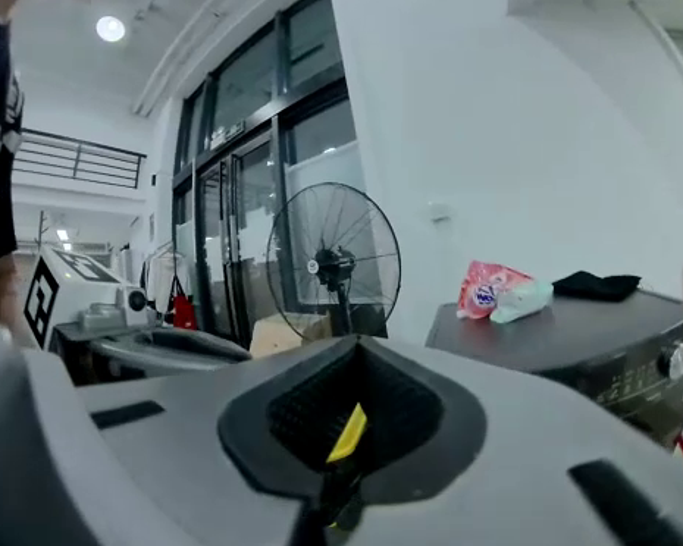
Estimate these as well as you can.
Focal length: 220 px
What's the camera depth reading for the spot at (219,63)?
1. 1.22 m
2. 0.85 m
3. 2.52 m
4. 1.75 m
3. 2.52 m
The spot at (162,140) or the spot at (317,141), which one's closer?
1. the spot at (162,140)
2. the spot at (317,141)
2. the spot at (317,141)
What depth does the camera see the spot at (545,206) at?
1. 1.35 m
2. 0.77 m
2. 0.77 m
